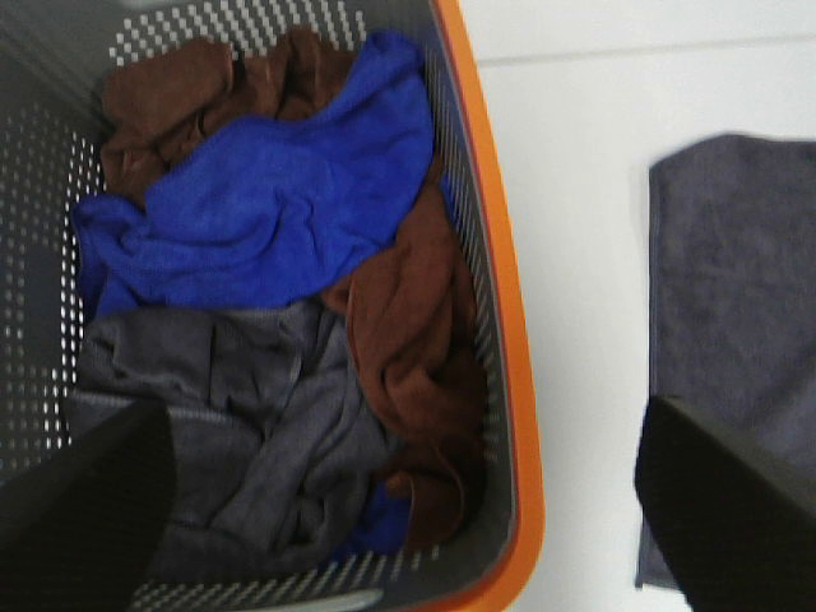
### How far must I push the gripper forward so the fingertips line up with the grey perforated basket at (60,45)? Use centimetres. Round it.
32 centimetres

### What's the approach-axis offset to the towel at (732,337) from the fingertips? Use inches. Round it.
12 inches

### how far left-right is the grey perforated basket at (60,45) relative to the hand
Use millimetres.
208 millimetres to the left

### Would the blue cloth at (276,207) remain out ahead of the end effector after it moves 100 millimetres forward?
Yes

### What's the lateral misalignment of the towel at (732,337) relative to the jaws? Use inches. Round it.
9 inches to the right

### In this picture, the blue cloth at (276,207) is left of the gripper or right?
Left

